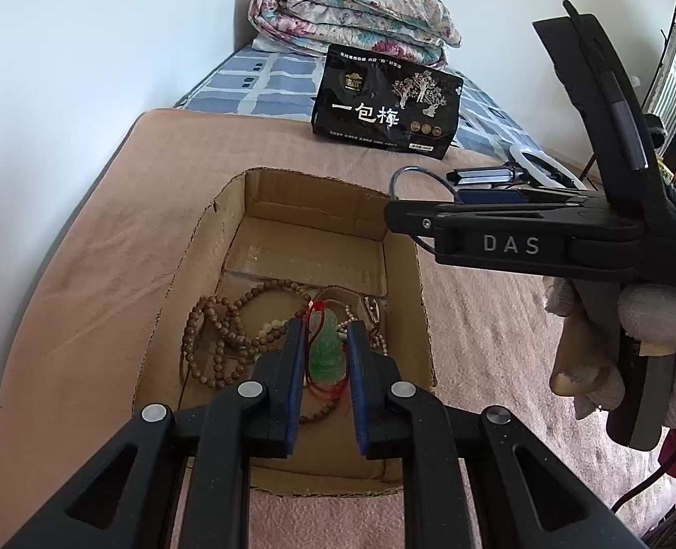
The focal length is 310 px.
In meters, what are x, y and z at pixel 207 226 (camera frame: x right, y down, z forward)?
(-0.107, -0.039, 0.240)

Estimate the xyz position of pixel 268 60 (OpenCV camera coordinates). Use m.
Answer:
(-0.209, -0.649, 0.777)

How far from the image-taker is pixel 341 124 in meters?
0.436

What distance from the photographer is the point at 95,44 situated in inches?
8.64

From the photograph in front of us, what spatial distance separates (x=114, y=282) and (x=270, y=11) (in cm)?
96.3

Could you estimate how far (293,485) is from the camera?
0.145 m

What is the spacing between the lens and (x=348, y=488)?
0.490 feet

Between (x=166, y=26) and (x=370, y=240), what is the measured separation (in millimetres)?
538

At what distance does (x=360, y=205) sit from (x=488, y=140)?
1.849 ft

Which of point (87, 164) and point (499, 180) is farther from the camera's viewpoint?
point (499, 180)

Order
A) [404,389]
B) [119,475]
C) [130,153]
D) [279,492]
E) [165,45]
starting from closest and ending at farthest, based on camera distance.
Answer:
[119,475] < [404,389] < [279,492] < [130,153] < [165,45]

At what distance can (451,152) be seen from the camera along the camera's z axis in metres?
0.529

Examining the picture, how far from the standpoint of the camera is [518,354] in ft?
0.932

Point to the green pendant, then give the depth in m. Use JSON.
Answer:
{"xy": [325, 357], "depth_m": 0.120}

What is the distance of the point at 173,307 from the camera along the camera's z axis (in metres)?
0.191

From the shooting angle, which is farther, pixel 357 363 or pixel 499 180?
pixel 499 180

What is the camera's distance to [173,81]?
480 mm

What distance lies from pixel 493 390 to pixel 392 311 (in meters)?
0.127
